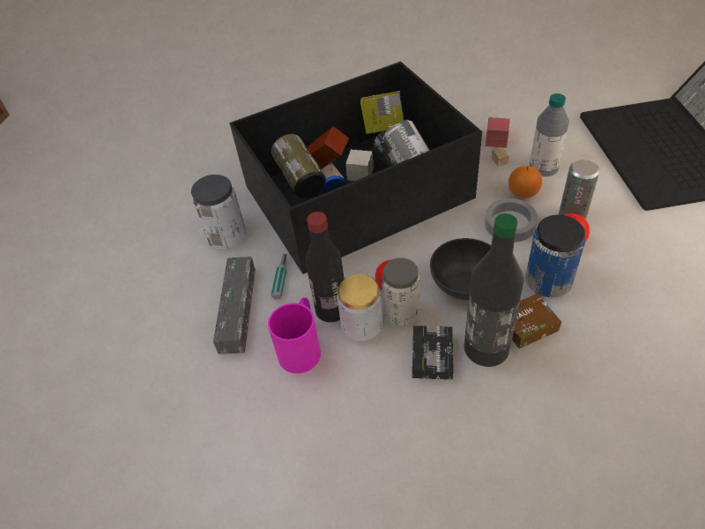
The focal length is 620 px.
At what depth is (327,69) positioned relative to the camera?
1.674m

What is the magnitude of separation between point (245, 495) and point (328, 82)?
108.8 cm

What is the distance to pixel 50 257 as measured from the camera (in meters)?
1.279

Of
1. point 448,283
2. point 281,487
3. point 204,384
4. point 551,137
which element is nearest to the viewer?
point 281,487

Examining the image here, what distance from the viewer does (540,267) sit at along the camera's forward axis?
1070 millimetres

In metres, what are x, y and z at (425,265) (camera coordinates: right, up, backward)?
(0.139, -0.003, -1.189)

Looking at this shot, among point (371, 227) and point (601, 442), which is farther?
point (371, 227)

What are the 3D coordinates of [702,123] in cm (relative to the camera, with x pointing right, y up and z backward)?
(76.9, 30.8, -136.8)

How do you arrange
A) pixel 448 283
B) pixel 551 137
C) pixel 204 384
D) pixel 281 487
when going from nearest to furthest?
pixel 281 487 → pixel 204 384 → pixel 448 283 → pixel 551 137

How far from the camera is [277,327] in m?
1.045

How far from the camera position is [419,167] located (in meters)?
1.157

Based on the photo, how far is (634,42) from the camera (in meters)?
1.647

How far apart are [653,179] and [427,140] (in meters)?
0.473

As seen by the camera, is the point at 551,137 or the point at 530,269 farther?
the point at 551,137

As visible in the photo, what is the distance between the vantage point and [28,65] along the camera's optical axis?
1.806 m

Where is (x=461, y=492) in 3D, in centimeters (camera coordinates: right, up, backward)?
(15.7, -32.9, -90.0)

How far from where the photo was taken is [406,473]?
36.37 inches

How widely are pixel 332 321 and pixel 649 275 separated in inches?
22.92

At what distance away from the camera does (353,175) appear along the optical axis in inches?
53.13

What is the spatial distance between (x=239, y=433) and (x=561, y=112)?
0.854 m

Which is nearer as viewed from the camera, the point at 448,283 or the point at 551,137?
the point at 448,283

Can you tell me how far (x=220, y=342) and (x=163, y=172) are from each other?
0.550 metres

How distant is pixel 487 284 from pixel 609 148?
65.3 cm
